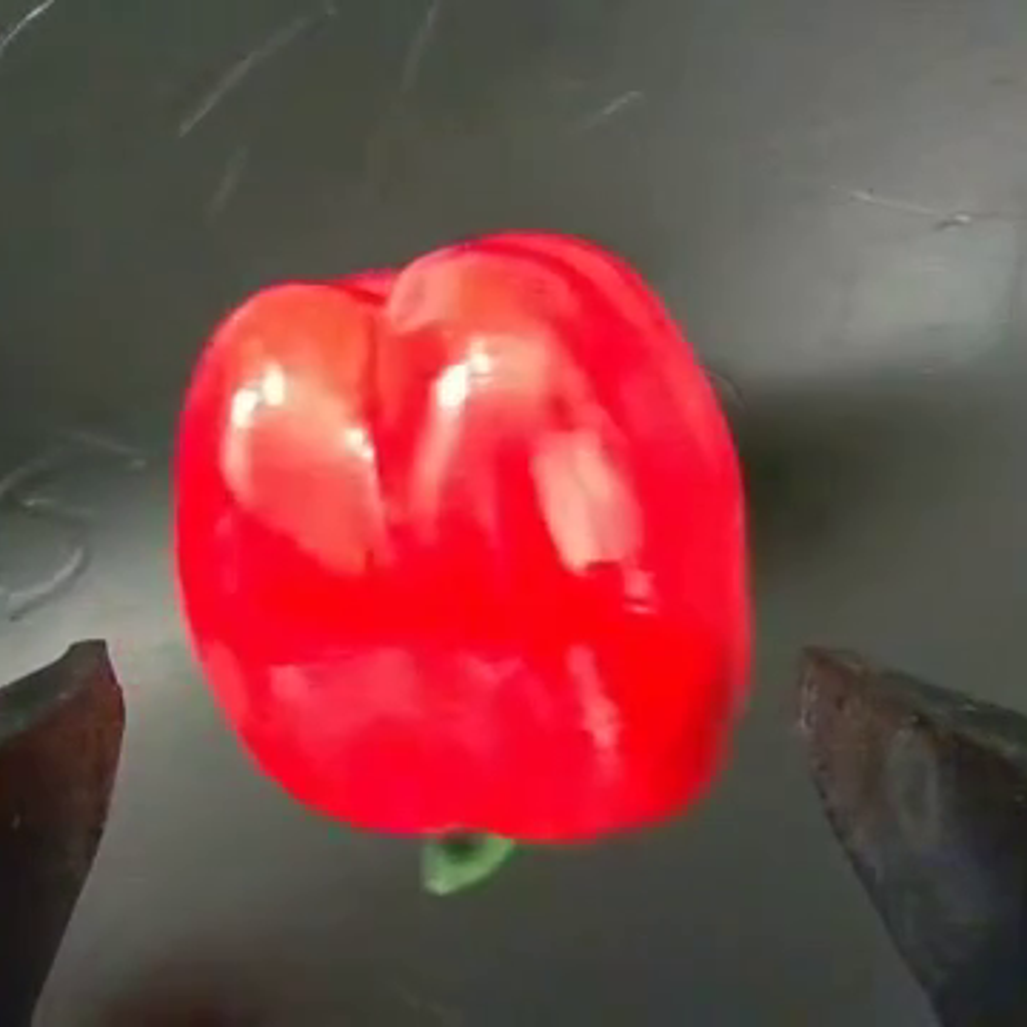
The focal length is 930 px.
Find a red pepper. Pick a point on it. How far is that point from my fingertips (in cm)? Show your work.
Where the fingertips would meet: pixel (467, 683), depth: about 11.0 cm
Red pepper: pixel (457, 529), depth: about 10.3 cm
Forward = object depth - fingertip depth = 10.3 - 11.0 = -0.7 cm
Right of the fingertips: about -0.2 cm
Down from the fingertips: about -1.8 cm
Straight-line distance = sqrt(forward^2 + right^2 + down^2) = sqrt((-0.7)^2 + (-0.2)^2 + (-1.8)^2) = 1.9 cm
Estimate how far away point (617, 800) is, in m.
0.109
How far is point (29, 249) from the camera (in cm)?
17.6
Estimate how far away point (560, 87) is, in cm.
15.1
